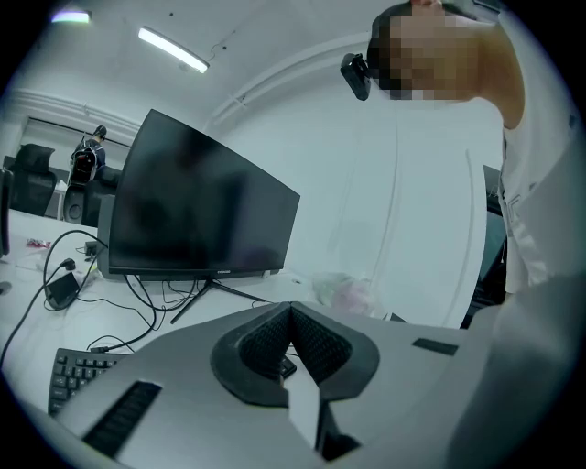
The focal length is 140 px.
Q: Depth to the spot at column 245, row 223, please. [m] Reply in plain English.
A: In camera coordinates, the spot at column 245, row 223 has a depth of 0.440 metres.
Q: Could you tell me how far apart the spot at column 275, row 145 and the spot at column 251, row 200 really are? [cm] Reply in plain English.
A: The 3D distance between the spot at column 275, row 145 and the spot at column 251, row 200 comes to 135.7 centimetres.
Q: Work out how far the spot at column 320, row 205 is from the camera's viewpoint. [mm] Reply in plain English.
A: Relative to the camera, the spot at column 320, row 205 sits at a depth of 1010 millimetres.
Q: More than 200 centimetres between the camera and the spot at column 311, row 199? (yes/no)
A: No
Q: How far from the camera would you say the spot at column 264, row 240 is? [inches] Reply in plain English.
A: The z-distance from the camera to the spot at column 264, row 240 is 20.5 inches.
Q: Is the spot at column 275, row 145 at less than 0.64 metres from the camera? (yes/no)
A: No
